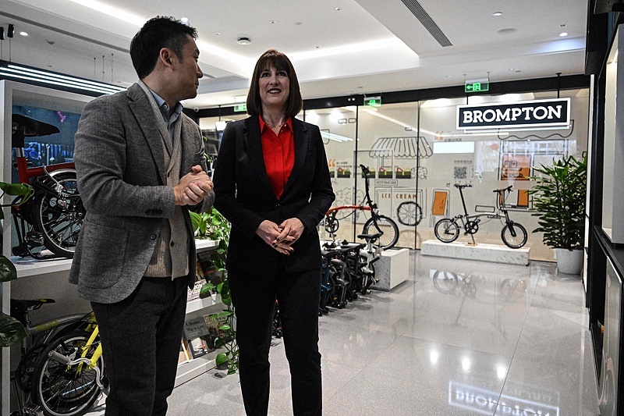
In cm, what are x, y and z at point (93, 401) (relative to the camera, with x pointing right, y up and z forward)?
(-111, -98, 234)

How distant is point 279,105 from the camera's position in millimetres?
1770

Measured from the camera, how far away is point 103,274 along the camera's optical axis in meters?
1.27

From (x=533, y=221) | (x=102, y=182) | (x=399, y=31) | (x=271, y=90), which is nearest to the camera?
(x=102, y=182)

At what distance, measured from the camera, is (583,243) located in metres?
6.56

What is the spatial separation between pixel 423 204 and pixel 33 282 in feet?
25.9

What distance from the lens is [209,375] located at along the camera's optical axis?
2.93 m

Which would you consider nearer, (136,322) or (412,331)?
(136,322)

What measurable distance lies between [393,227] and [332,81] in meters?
3.00

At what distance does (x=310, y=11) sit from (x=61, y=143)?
15.0 feet

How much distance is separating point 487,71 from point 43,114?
6.94 m

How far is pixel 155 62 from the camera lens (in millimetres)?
1366

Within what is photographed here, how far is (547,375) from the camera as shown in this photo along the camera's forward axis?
3025mm

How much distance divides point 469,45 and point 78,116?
586 centimetres

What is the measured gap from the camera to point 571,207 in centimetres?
670

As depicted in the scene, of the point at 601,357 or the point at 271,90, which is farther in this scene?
the point at 601,357

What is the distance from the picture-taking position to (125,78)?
9.66 m

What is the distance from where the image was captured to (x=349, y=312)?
4570 millimetres

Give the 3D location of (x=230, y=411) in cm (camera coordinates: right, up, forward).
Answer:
(-43, -108, 245)

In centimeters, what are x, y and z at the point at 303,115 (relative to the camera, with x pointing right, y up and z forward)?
(-21, 219, 1088)

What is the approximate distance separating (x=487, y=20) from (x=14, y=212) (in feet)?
17.9

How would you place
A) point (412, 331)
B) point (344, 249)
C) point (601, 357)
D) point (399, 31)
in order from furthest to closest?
point (399, 31), point (344, 249), point (412, 331), point (601, 357)
